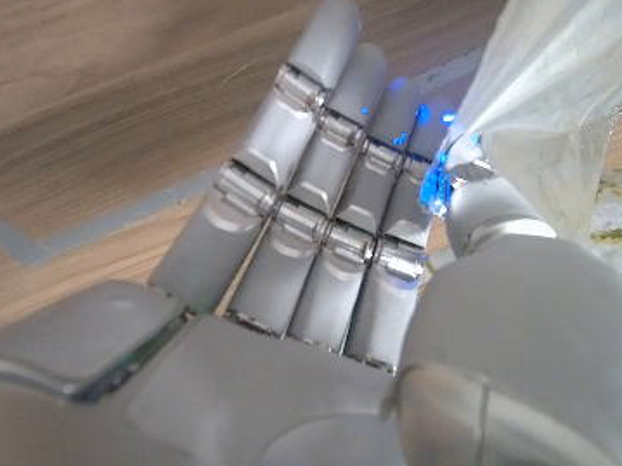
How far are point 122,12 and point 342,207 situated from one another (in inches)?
7.27

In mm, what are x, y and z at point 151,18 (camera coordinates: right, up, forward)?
(-87, 110, 225)

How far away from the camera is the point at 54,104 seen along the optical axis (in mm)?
242

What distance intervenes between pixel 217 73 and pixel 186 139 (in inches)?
2.03

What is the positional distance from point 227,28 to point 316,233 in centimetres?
17.9

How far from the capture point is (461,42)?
0.294m

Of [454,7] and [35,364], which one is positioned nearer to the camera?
[35,364]

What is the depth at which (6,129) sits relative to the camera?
0.243 m

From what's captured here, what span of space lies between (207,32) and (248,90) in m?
0.043

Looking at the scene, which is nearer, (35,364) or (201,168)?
(35,364)

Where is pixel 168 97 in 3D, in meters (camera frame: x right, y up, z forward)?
(-0.091, 0.080, 0.259)

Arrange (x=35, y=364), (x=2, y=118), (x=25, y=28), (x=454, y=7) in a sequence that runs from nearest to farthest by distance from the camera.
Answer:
(x=35, y=364) → (x=25, y=28) → (x=2, y=118) → (x=454, y=7)

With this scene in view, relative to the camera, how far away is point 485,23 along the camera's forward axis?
0.290 m

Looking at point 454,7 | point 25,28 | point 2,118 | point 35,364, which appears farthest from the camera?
point 454,7

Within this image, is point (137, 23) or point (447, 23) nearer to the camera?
point (137, 23)

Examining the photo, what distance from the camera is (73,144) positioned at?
262 millimetres

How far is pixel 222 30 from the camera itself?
23.8 cm

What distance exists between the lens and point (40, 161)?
0.264m

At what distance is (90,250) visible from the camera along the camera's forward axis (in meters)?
0.328

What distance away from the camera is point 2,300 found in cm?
33.3

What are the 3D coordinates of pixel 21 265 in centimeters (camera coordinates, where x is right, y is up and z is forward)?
(-22.4, -2.4, 31.5)

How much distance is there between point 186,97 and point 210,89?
0.017 meters
